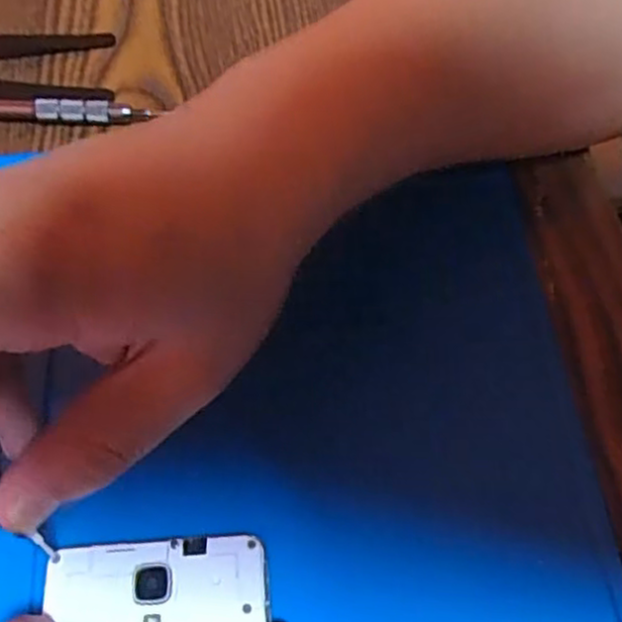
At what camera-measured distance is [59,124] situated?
1.072 feet

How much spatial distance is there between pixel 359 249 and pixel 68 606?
15.9 cm

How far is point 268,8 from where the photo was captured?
1.208 ft

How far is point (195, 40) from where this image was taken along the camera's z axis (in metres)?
0.36

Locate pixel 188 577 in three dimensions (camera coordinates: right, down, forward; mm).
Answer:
(-38, 83, 217)

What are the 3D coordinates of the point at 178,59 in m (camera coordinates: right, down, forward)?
(-0.064, -0.121, 0.351)

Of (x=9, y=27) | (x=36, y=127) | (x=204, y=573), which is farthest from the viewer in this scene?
(x=9, y=27)

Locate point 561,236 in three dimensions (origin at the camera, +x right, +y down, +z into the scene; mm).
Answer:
(100, -30, 297)

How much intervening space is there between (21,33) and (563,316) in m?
0.29

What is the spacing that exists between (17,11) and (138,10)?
63 mm

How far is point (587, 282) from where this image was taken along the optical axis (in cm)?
28.7

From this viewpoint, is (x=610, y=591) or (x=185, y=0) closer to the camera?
(x=610, y=591)

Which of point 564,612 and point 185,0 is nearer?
point 564,612

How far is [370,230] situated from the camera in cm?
27.9

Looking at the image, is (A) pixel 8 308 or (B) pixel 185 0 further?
(B) pixel 185 0

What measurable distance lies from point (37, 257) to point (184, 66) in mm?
224

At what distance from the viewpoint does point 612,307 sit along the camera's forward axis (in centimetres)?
28.2

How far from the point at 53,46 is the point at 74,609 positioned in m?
0.27

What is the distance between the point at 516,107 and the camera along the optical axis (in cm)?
26.4

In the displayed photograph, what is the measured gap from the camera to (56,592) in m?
0.21

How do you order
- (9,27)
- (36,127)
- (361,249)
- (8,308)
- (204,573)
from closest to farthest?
1. (8,308)
2. (204,573)
3. (361,249)
4. (36,127)
5. (9,27)

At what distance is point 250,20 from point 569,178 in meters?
0.17

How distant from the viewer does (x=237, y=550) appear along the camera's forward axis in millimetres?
221
